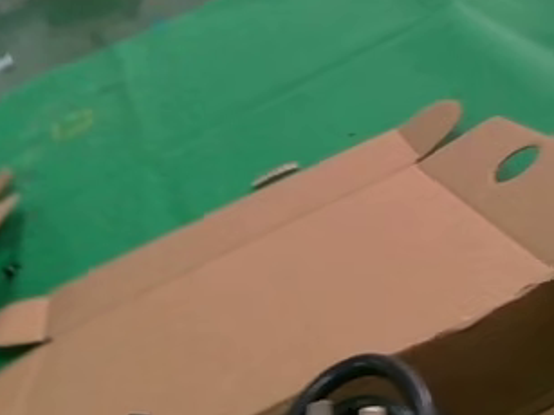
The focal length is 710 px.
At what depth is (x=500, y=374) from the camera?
0.26m

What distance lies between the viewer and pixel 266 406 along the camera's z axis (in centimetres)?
26.1

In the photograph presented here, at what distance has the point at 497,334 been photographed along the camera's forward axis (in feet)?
0.82

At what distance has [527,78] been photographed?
0.44 meters

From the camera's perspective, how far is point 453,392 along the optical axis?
0.26 m

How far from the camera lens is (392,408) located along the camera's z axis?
21.7cm
